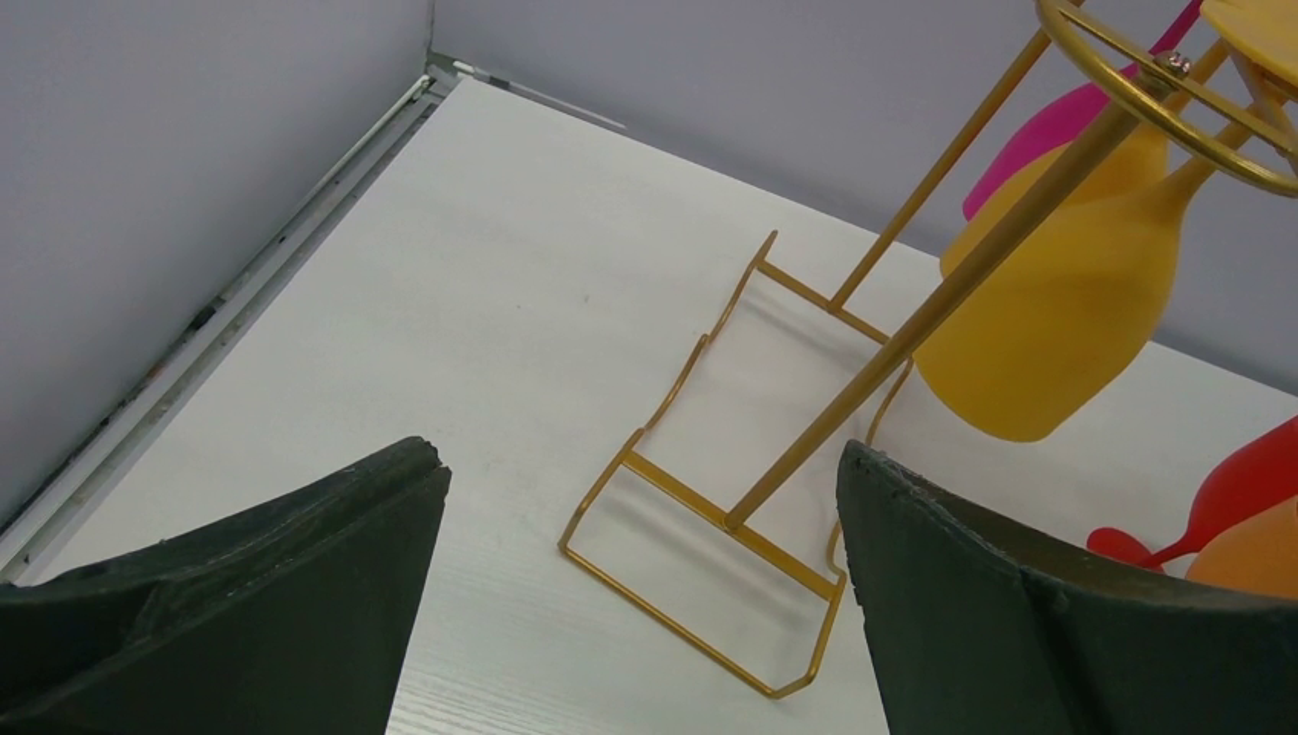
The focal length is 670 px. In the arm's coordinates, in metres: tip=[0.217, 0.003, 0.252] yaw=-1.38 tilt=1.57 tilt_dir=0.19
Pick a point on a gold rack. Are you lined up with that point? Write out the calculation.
Gold rack: at (822, 585)
Spot straight below the gripper: (510, 707)
Offset right in the picture ≈ 0.165 m
Offset up in the picture ≈ 0.067 m
Picture right, in the arm's axes = (cos(yaw), sin(yaw)) = (cos(-1.38), sin(-1.38)) = (0.190, -0.982)
Picture up, in the arm's axes = (-sin(yaw), cos(yaw)) = (0.982, 0.190)
Move = offset right * picture right + offset up * picture up = 0.165 * (0.190, -0.982) + 0.067 * (0.982, 0.190) = (0.097, -0.149) m
Goal = tip + move = (0.217, 0.003) + (0.097, -0.149) = (0.314, -0.146) m
Distance to move = sqrt(0.097^2 + (-0.149)^2) = 0.178 m
Lined up (within 0.02 m)? 0.178 >= 0.02, so no
